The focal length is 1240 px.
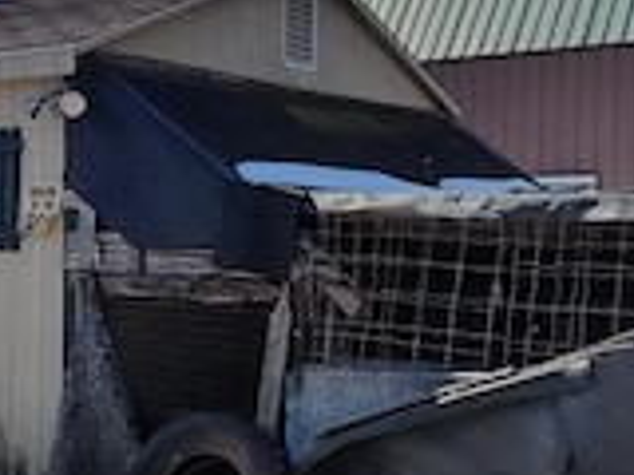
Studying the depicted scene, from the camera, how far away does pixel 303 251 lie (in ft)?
17.7

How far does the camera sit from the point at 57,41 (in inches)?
242

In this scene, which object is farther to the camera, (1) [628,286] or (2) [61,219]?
(2) [61,219]

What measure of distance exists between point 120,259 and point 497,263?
1.79m

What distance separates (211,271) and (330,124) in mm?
2251

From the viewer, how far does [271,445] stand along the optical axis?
5.13 meters

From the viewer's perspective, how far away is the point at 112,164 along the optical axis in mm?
5871

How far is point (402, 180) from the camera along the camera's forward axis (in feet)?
23.6

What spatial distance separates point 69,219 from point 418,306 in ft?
5.97

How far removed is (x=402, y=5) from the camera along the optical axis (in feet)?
45.8

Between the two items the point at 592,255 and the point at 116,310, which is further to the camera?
the point at 116,310

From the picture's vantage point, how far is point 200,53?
22.7ft

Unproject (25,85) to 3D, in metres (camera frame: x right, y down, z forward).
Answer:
(-1.48, -0.77, 6.21)

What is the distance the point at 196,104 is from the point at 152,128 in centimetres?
65

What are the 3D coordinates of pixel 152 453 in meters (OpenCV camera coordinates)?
(-0.72, 0.93, 5.33)

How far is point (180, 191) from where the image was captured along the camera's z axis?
18.4 ft

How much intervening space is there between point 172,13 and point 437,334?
245cm

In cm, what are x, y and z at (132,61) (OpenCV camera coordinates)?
(-96, -91, 638)

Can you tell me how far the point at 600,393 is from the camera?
4.44m

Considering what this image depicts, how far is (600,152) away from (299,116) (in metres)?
5.73
